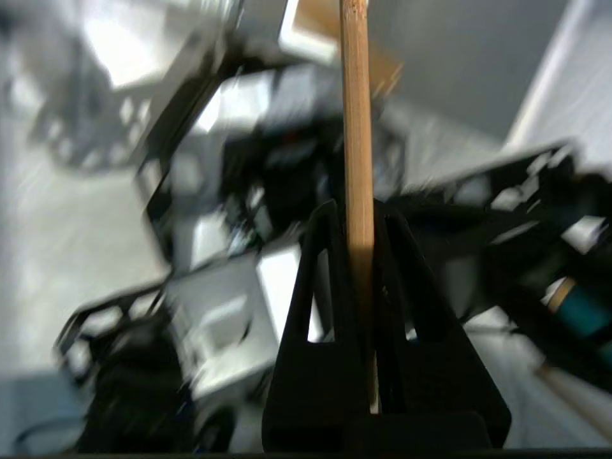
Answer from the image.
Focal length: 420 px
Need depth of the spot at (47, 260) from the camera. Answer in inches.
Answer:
Roughly 41.2in
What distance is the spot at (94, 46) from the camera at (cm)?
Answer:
Roughly 83.1cm
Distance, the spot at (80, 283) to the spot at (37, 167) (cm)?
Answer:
Roughly 33.3cm
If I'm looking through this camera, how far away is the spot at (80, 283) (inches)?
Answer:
Roughly 43.7in
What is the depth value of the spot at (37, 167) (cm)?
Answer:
Roughly 92.8cm
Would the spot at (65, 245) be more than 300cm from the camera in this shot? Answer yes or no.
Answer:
No
